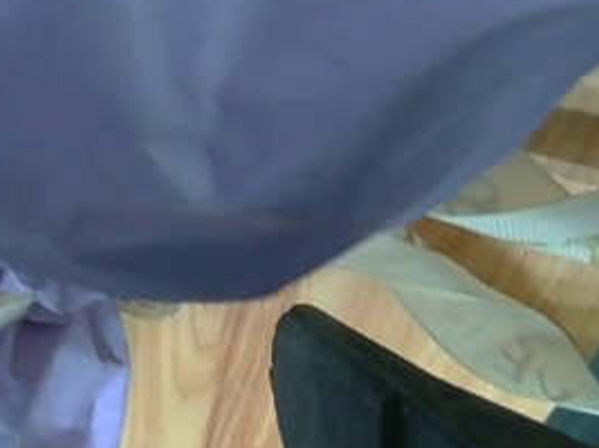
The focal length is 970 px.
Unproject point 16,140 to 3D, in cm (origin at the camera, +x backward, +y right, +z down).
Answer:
(-7.5, -2.3, -0.7)

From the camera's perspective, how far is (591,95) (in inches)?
6.69

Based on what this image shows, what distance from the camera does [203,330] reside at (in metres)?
0.225

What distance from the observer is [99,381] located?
170mm

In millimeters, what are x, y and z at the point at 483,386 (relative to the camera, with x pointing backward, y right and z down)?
(-227, 38, 35)

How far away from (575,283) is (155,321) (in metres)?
0.088

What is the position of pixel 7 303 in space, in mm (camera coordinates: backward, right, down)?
(-139, -43, 12)

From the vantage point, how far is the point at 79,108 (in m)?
0.072

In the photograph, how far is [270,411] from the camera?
245mm

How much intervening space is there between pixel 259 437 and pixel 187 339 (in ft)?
0.129

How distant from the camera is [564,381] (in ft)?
0.672

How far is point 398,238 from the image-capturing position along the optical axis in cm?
17.8

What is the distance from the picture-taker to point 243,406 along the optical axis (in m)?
0.244

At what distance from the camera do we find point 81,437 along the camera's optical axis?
0.583 ft
